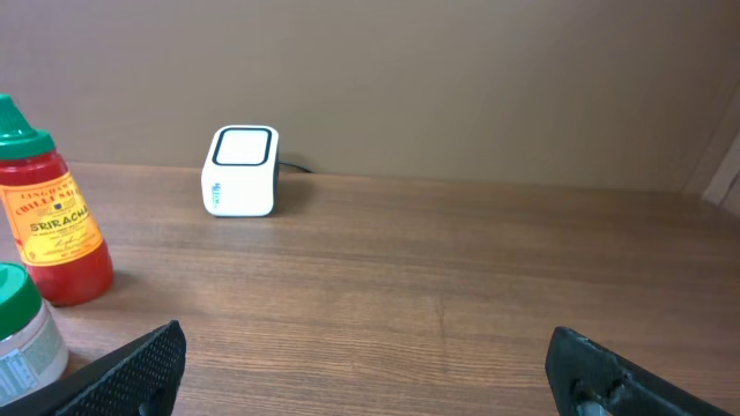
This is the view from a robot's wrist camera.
Only counting the approach direction, the white scanner at [239, 168] is forward of the fingertip plane by 38 cm.
The along-axis distance from the fingertips to the jar at [35, 353] works out to 11 cm.
The lateral offset of the bottle at [63, 247] from the gripper fingertips is 26 cm to the left.
